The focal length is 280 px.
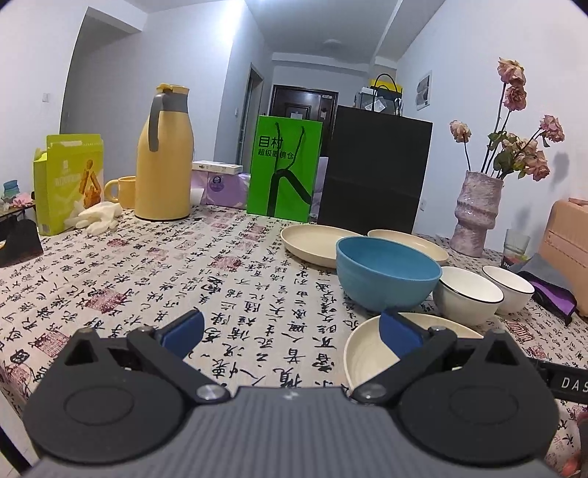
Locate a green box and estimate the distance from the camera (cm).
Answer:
(66,179), 41.3 cm

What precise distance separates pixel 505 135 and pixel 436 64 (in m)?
1.934

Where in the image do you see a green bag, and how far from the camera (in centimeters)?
(285, 167), 71.5 centimeters

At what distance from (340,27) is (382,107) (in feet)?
4.402

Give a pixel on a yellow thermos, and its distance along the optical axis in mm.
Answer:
[164, 154], 534 mm

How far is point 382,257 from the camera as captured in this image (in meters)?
0.420

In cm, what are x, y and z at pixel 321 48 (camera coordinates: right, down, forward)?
(47.9, -324.7, 371.0)

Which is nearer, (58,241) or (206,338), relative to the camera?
(206,338)

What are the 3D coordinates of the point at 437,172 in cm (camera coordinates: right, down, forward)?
(107.2, -52.7, 178.9)

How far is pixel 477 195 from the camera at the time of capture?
0.642 metres

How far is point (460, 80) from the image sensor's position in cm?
137.2

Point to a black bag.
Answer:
(375, 168)

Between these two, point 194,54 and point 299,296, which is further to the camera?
point 194,54

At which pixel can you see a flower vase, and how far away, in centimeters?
(474, 217), 65.7 centimeters

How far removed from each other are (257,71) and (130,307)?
430.2 centimetres

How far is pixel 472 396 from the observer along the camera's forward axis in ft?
0.165

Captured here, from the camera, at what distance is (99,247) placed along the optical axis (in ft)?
1.304

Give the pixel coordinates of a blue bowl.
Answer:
(387, 271)

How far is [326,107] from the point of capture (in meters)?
4.632

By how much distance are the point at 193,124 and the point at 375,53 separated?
2.823 meters

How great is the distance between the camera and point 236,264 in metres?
0.432

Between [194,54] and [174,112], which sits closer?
[174,112]

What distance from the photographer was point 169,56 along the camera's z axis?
2.507 meters
